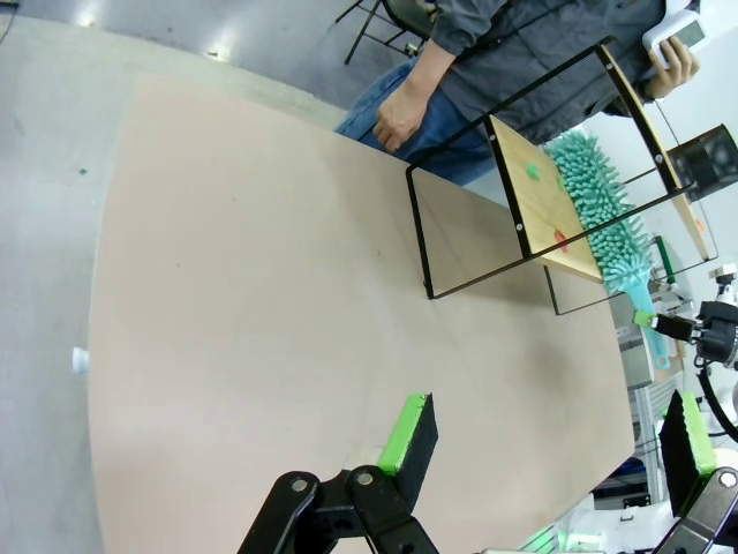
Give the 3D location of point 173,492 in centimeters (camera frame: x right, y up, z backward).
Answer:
(-16.0, -15.2, -27.6)

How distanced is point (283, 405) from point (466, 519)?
0.291 metres

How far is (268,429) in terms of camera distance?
36.9cm

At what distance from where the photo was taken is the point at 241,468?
0.331 meters

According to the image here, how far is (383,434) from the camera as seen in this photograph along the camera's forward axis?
45.6cm

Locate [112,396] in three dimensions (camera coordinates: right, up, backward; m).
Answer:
(-0.203, -0.075, -0.268)

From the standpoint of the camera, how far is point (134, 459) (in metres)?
0.262

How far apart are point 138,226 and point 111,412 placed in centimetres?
16.8

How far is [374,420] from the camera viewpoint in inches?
18.09

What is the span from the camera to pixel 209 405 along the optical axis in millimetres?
332

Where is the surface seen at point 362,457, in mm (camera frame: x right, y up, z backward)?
(-16, -171, -424)

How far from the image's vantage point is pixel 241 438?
1.131ft

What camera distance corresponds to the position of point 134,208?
333 mm

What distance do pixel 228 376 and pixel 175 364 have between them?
0.175 ft

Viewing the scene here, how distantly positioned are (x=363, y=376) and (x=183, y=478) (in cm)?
23.9

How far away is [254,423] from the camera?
14.21 inches

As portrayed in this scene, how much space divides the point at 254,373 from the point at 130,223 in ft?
0.599

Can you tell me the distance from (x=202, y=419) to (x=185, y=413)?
17 millimetres
